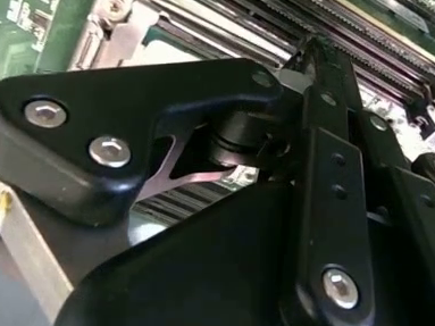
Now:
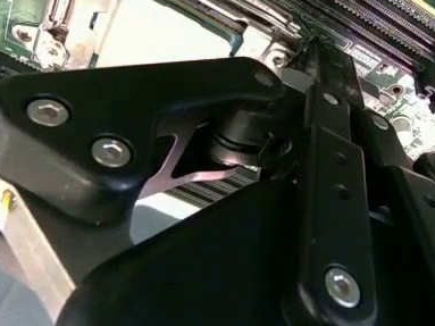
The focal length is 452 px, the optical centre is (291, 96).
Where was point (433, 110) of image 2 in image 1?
[423, 137]
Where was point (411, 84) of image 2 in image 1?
[403, 115]
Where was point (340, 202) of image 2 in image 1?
on the gripper
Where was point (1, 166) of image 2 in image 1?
on the gripper
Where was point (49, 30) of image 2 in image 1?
hidden
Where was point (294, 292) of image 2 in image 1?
on the gripper
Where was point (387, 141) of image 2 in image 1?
on the gripper
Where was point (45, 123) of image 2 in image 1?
on the gripper
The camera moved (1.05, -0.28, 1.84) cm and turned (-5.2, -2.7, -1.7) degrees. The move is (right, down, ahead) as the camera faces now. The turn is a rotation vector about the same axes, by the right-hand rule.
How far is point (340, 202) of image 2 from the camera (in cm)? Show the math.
Match in image 1: it moves with the camera, so can't triangulate
Estimated depth ≈ 8.1 cm
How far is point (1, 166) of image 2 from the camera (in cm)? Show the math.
Match in image 1: it moves with the camera, so can't triangulate
Estimated depth ≈ 7.3 cm
